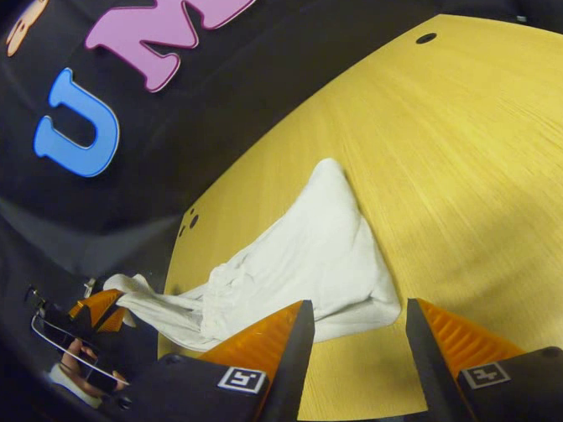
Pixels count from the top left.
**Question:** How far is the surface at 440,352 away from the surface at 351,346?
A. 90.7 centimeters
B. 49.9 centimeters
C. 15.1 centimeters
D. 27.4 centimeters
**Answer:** C

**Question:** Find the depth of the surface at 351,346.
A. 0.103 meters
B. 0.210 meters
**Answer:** B

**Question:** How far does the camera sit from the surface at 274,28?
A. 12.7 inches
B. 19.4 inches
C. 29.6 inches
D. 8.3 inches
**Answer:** B

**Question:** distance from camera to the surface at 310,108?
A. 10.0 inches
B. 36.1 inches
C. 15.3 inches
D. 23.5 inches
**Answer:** D

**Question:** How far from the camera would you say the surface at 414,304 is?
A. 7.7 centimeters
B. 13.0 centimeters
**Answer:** B

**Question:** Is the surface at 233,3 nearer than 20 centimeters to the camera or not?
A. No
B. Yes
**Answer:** A

